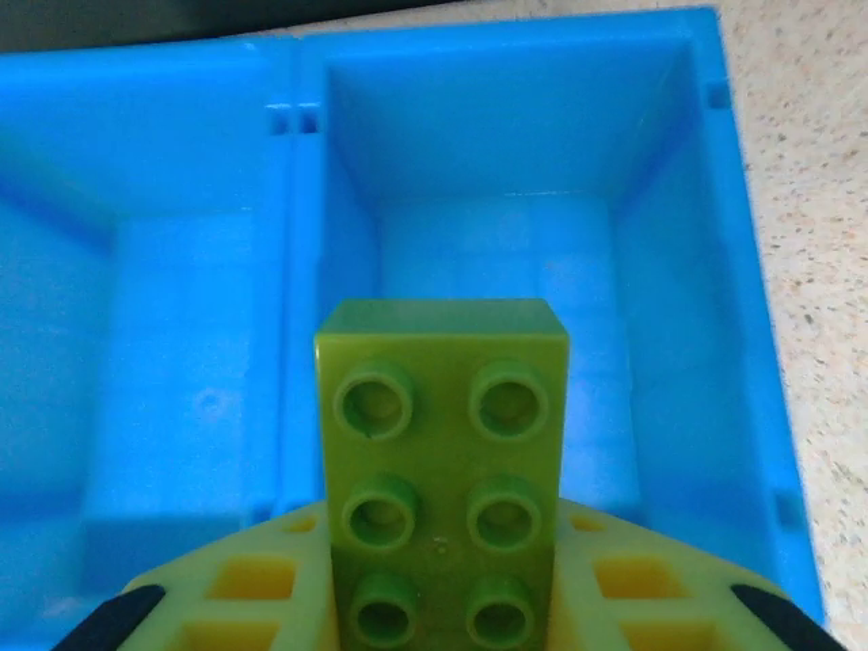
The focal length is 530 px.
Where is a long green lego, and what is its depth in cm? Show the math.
Position in the image: (441, 392)
Endpoints: (325, 476), (559, 474)
Size in pixels = √((559 − 325)² + (476 − 474)²) = 234 px
True size ≈ 2.9 cm
Depth = focal length × true size ÷ size in pixels = 530 × 2.9 ÷ 234 = 6.6 cm
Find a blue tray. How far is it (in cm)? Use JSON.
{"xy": [200, 193], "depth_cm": 27.7}
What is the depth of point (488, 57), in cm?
19.4
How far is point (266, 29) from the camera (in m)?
0.336
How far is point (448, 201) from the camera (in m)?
0.294
